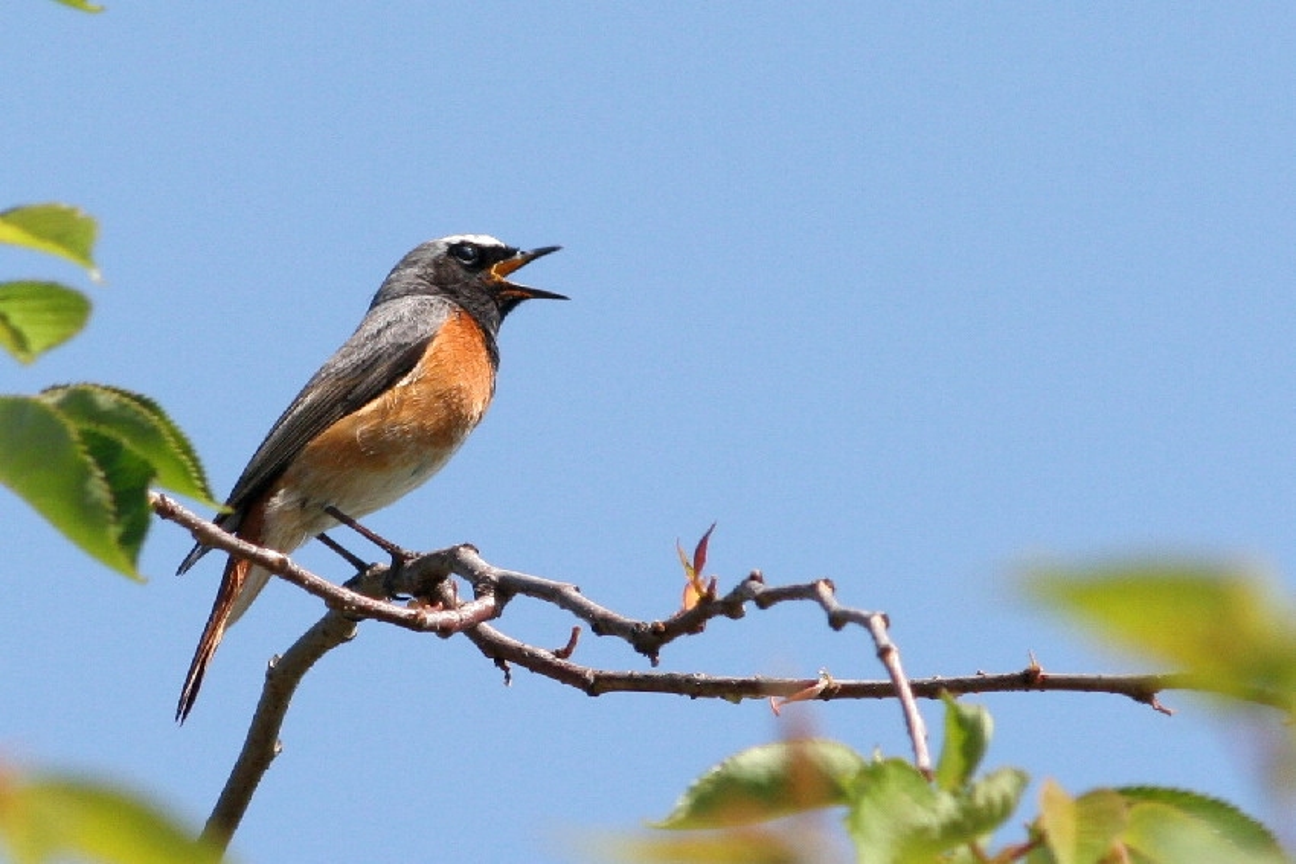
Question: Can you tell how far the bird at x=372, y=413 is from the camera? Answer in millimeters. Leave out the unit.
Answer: 508

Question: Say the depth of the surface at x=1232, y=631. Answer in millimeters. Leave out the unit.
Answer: 197

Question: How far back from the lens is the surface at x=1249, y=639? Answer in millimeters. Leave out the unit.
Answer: 198

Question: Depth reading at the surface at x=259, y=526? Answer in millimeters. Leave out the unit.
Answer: 496

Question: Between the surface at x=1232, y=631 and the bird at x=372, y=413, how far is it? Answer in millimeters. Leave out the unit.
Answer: 331

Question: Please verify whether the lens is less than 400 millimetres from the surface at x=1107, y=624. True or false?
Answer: True

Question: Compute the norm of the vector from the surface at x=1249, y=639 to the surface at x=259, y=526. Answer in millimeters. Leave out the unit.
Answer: 328

